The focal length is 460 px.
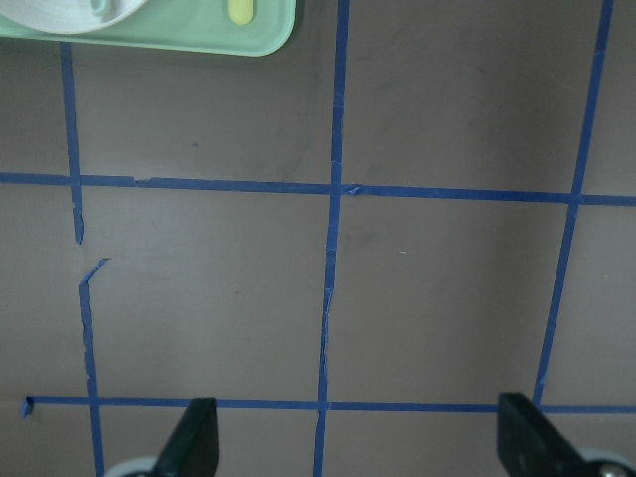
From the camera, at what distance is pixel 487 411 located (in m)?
0.51

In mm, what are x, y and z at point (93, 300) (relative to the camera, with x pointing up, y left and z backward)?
(-60, 225, -459)

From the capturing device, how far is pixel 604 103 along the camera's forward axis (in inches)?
16.79

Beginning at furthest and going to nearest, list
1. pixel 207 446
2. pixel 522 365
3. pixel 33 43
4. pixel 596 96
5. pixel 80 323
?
pixel 522 365
pixel 80 323
pixel 596 96
pixel 33 43
pixel 207 446

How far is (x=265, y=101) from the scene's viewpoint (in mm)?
415

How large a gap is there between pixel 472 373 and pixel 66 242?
436 millimetres

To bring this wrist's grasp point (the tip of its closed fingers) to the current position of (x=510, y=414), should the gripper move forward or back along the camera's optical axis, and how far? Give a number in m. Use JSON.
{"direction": "back", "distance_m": 0.025}

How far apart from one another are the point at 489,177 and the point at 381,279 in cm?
14.4

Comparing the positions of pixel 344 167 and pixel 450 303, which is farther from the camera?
pixel 450 303

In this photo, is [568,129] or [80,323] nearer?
[568,129]

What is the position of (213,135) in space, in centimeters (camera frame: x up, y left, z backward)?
(9.5, 9.7, -42.1)

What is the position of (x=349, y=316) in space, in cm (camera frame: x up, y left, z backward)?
(-7.9, -3.1, -47.4)

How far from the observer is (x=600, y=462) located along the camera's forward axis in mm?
105

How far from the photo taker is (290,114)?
0.42 meters

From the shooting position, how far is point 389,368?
0.49m

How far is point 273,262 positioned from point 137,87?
20.1 cm

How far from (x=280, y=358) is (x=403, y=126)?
10.39 inches

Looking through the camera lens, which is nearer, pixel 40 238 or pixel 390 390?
pixel 40 238

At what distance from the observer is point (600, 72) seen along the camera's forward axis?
1.374 ft

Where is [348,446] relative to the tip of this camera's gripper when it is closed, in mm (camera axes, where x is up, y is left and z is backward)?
(-174, -20, -356)

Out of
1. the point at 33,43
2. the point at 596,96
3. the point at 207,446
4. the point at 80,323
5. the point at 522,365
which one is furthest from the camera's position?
the point at 522,365

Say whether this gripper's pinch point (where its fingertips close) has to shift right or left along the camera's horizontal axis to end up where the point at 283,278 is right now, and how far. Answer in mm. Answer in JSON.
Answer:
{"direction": "left", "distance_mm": 48}

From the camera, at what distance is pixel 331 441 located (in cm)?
51.4

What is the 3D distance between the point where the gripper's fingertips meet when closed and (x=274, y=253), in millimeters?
302

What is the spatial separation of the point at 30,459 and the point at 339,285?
0.39 meters

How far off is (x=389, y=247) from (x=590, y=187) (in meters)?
0.20

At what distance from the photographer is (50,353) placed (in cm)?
47.2
